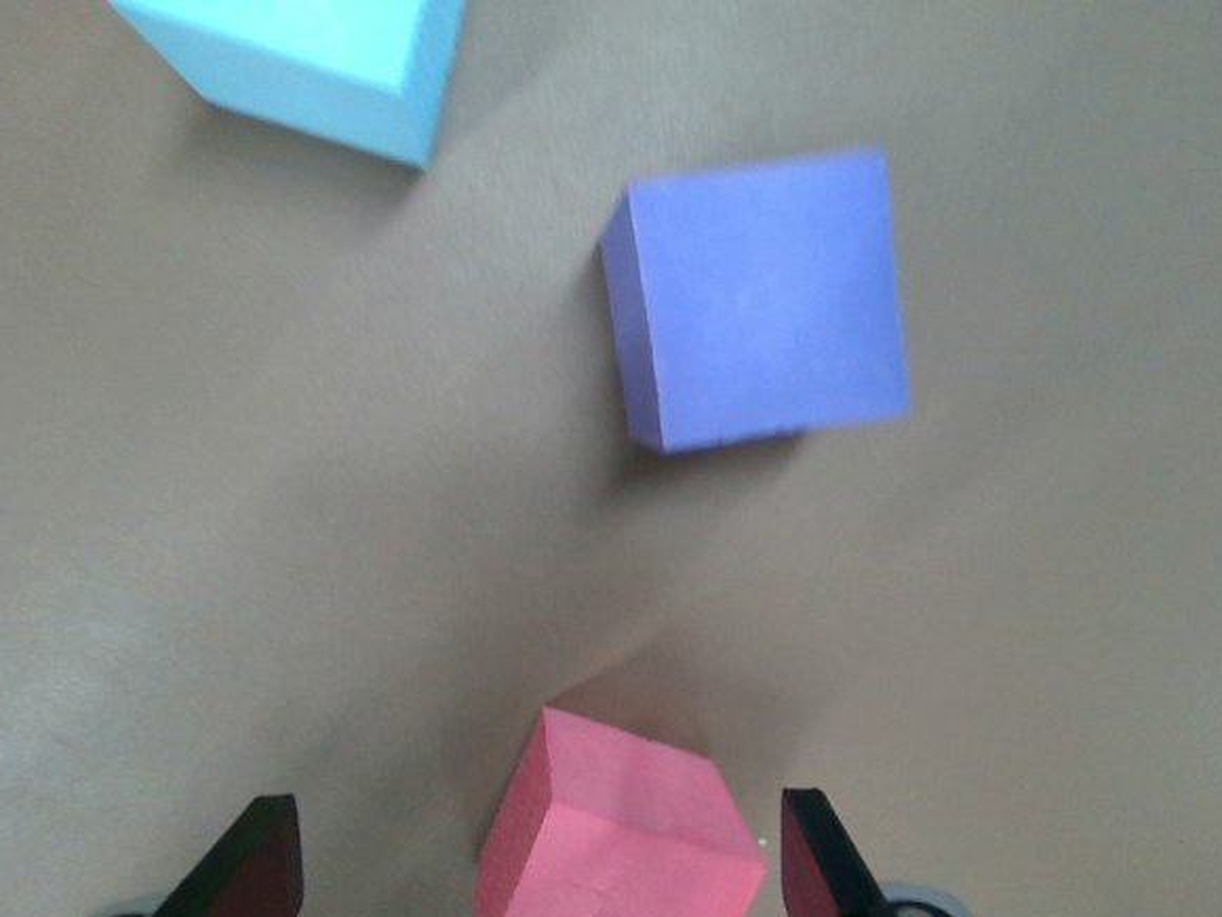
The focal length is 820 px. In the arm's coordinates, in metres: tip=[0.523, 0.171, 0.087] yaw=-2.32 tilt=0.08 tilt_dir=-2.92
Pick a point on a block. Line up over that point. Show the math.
Block: at (751, 272)
Spot straight below the gripper: (538, 656)
Gap right in the picture: about 0.048 m
Gap up in the picture: about 0.108 m
Picture right, in the arm's axes = (cos(yaw), sin(yaw)) = (cos(-2.32), sin(-2.32)) = (-0.681, -0.732)
Picture up, in the arm's axes = (-sin(yaw), cos(yaw)) = (0.732, -0.681)
Move = gap right * picture right + gap up * picture up = 0.048 * (-0.681, -0.732) + 0.108 * (0.732, -0.681) = (0.046, -0.109) m
Target = tip + move = (0.523, 0.171) + (0.046, -0.109) = (0.569, 0.062) m
Distance to move = sqrt(0.046^2 + (-0.109)^2) = 0.118 m
Lined up to begin with (within 0.02 m)? 0.118 >= 0.02, so no
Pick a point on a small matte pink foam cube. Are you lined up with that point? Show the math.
Small matte pink foam cube: at (620, 865)
Spot straight below the gripper: (538, 656)
Gap right in the picture: about 0.019 m
Gap up in the picture: about -0.035 m
Picture right, in the arm's axes = (cos(yaw), sin(yaw)) = (cos(-2.32), sin(-2.32)) = (-0.681, -0.732)
Picture up, in the arm's axes = (-sin(yaw), cos(yaw)) = (0.732, -0.681)
Move = gap right * picture right + gap up * picture up = 0.019 * (-0.681, -0.732) + (-0.035) * (0.732, -0.681) = (-0.039, 0.010) m
Target = tip + move = (0.523, 0.171) + (-0.039, 0.010) = (0.484, 0.181) m
Distance to move = sqrt((-0.039)^2 + 0.010^2) = 0.040 m
Lined up (within 0.02 m)? 0.040 >= 0.02, so no
